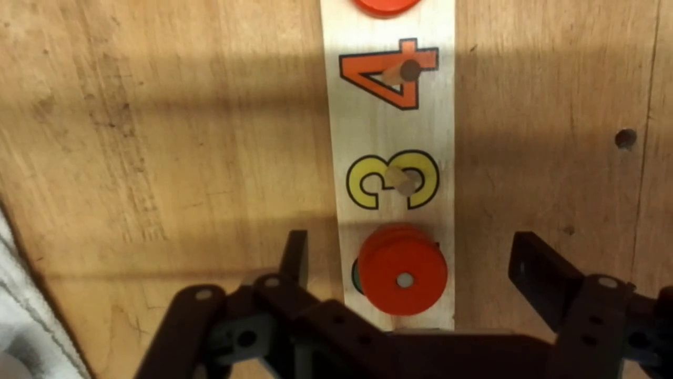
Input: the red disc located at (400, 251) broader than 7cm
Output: No.
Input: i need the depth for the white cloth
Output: 19cm.
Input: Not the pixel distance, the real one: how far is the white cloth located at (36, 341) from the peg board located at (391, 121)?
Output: 21cm.
